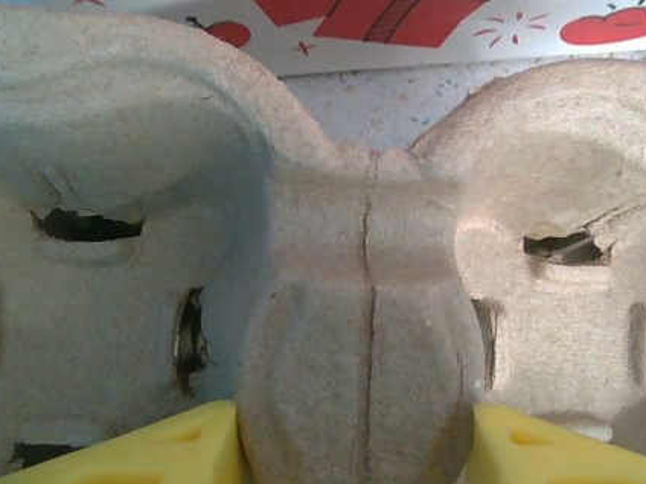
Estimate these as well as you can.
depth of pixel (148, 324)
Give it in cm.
12 cm

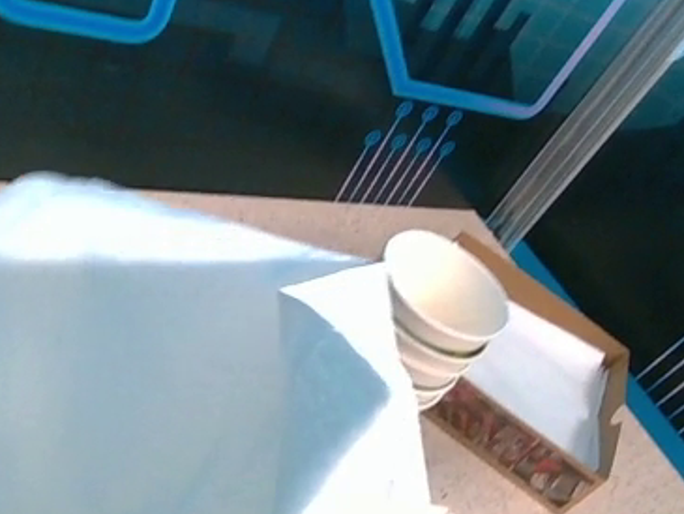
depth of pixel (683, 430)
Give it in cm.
81 cm

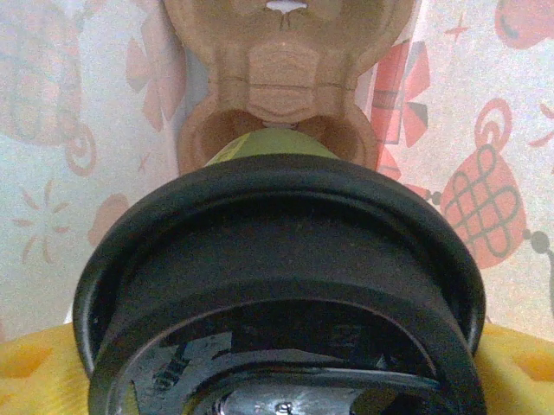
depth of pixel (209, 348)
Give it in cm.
6 cm

